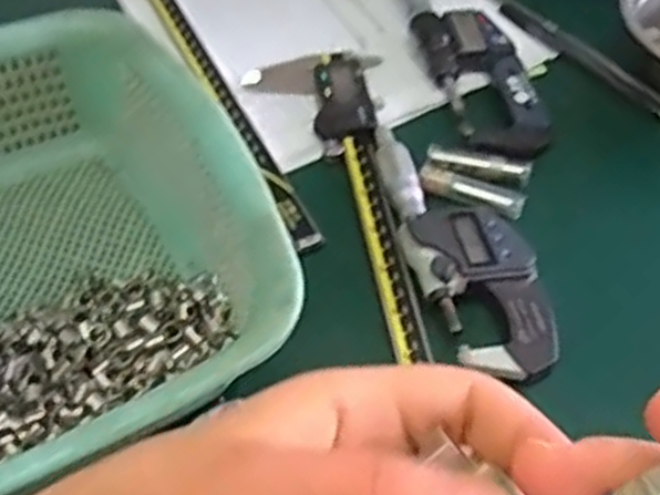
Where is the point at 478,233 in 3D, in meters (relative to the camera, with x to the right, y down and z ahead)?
(0.074, -0.007, 0.426)

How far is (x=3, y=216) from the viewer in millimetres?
441

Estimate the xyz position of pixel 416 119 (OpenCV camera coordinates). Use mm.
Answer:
(51, -75, 504)

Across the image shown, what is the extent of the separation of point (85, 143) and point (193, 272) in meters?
0.108

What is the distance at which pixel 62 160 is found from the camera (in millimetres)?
456

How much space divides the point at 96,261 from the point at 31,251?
1.38 inches

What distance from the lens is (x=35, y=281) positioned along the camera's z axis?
1.390 feet

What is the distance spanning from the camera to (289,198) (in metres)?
0.458

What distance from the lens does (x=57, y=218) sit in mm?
443

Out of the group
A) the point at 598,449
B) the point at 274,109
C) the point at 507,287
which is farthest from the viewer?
the point at 274,109

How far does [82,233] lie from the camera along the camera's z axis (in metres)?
0.440

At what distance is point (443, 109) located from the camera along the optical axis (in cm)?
50.6

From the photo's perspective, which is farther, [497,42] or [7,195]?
[497,42]

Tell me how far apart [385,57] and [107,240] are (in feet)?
0.695

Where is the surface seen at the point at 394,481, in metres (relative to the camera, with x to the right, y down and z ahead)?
(0.013, 0.047, 0.174)

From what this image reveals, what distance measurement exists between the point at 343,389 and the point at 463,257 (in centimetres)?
21.0

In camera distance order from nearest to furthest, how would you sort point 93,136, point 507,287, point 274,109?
point 507,287 < point 93,136 < point 274,109

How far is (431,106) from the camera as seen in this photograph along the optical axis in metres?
0.509

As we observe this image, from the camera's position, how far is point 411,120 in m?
0.502

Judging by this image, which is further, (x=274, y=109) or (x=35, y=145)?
(x=274, y=109)

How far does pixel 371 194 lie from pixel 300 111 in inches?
2.93

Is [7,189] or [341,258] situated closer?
[7,189]

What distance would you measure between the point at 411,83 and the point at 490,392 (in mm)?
331
